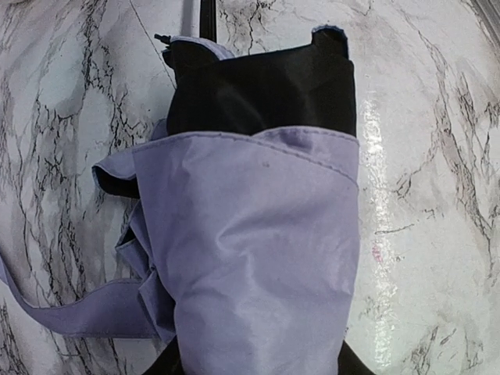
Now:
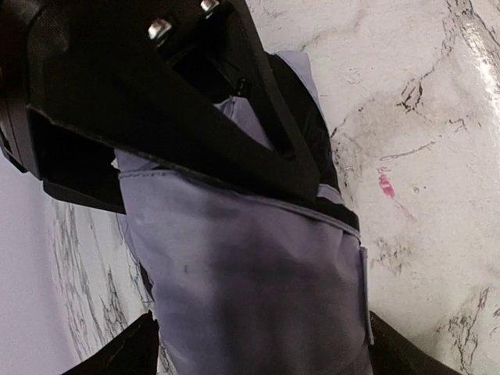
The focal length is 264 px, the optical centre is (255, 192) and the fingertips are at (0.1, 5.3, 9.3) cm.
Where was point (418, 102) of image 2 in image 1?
[407, 192]
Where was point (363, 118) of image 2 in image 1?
[366, 197]
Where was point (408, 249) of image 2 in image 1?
[388, 303]
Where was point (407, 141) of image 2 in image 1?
[395, 221]
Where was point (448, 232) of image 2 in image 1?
[416, 290]
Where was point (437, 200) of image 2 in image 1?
[410, 267]
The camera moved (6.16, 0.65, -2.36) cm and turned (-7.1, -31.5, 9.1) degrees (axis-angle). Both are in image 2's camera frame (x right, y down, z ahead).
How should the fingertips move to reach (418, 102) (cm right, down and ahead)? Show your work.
Same point in image 1: (407, 192)
Lens distortion: noticeable, but triangulation still works here
Without the rotation = (407, 192) rotated by (7.1, 31.5, -9.1) degrees = (739, 81)
Disparity in x = 739 - 418 = 321 px
Pixels from centre = 739 - 255 = 484 px
Depth = (focal length × move right - pixels from centre × move ahead) / disparity = (264 × 6.16 - 484 × (-2.36)) / 321 = (1626.24 - (-1142.24)) / 321 = 2768.48 / 321 = 8.6 cm
Right of the camera ≈ 6.4 cm
Down from the camera ≈ -3.6 cm
Offset = (right, down, depth) - fingertips = (6.4, -3.6, 8.6) - (0.1, 5.3, 9.3) = (6.3, -8.9, -0.7) cm
Between the fingers? no
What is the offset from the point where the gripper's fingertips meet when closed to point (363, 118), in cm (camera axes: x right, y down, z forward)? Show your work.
Same point in image 1: (366, 197)
Lens distortion: noticeable, but triangulation still works here
Without the rotation = (366, 197) rotated by (7.1, 31.5, -9.1) degrees = (621, 112)
Disparity in x = 621 - 363 = 258 px
Pixels from centre = 621 - 255 = 366 px
Depth = (focal length × move right - pixels from centre × move ahead) / disparity = (264 × 6.16 - 366 × (-2.36)) / 258 = (1626.24 - (-863.76)) / 258 = 2490 / 258 = 9.7 cm
Right of the camera ≈ 4.3 cm
Down from the camera ≈ -3.0 cm
Offset = (right, down, depth) - fingertips = (4.3, -3.0, 9.7) - (0.1, 5.3, 9.3) = (4.2, -8.3, 0.4) cm
Between the fingers? no
